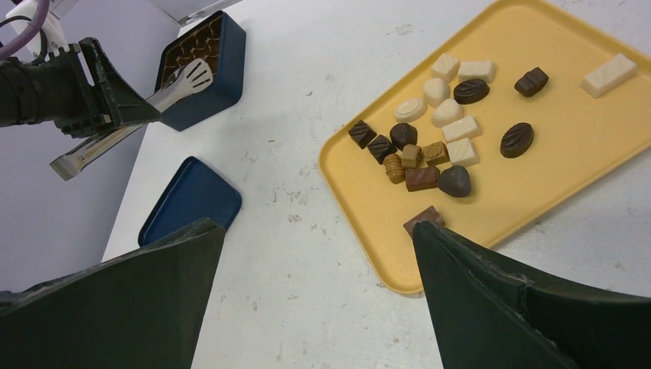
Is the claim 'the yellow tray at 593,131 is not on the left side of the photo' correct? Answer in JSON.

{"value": "yes"}

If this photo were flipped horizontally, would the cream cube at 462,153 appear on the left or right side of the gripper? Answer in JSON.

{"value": "left"}

